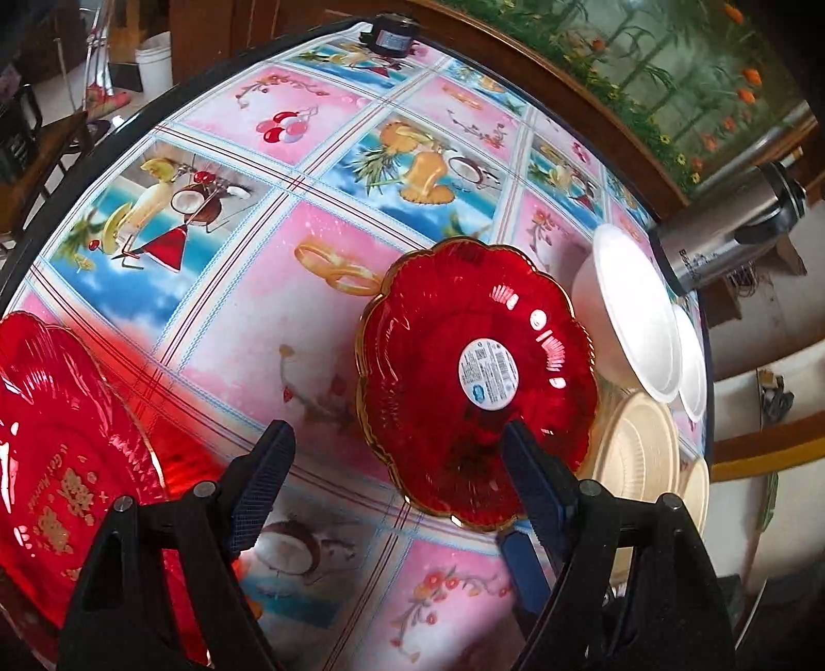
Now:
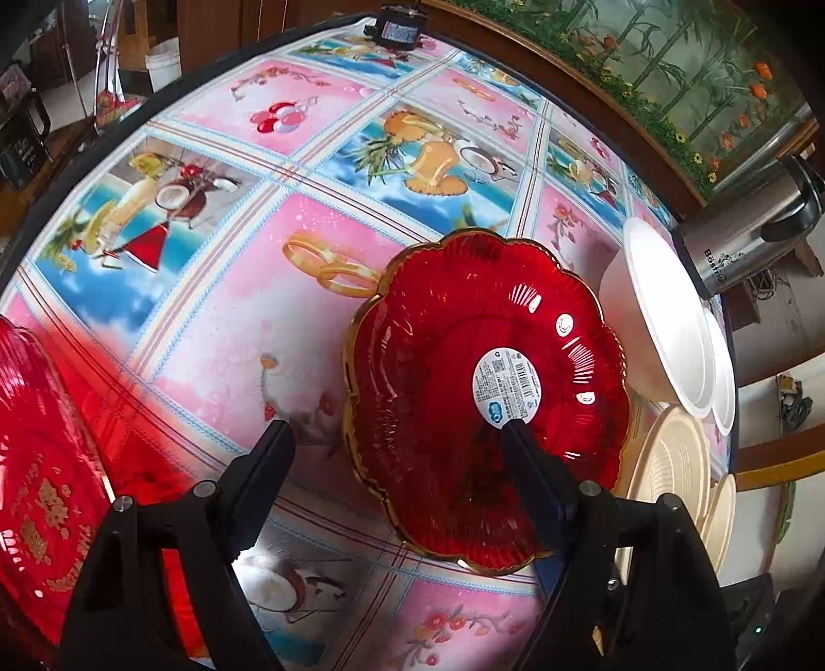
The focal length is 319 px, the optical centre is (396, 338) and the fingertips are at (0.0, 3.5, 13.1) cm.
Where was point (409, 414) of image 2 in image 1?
[408, 394]
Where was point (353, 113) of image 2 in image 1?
[351, 124]
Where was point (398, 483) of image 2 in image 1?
[401, 451]
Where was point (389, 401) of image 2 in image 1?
[392, 384]
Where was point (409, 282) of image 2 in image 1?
[406, 284]
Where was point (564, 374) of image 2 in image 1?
[538, 363]
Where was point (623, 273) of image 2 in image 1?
[593, 273]
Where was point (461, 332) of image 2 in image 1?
[450, 325]
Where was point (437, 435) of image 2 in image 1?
[431, 412]
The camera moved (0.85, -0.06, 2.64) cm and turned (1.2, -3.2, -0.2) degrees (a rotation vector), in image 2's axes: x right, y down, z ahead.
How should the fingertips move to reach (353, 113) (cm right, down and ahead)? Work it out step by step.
In image 1: (351, 124)
Lens distortion: too large to triangulate
Depth ≈ 19.9 cm
Right of the camera ≈ -3.3 cm
Down from the camera ≈ -17.3 cm
Offset = (right, down, depth) - fingertips = (-3.3, -17.3, 19.9) - (0.0, 3.5, 13.1) = (-3.3, -20.8, 6.8) cm
Would the fingertips close on that exact spot? no
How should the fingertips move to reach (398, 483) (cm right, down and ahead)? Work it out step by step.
In image 1: (401, 451)
Lens distortion: too large to triangulate
Depth ≈ 11.2 cm
Right of the camera ≈ 0.1 cm
Down from the camera ≈ 5.5 cm
Offset = (right, down, depth) - fingertips = (0.1, 5.5, 11.2) - (0.0, 3.5, 13.1) = (0.1, 2.0, -1.9) cm
Would the fingertips close on that exact spot? maybe
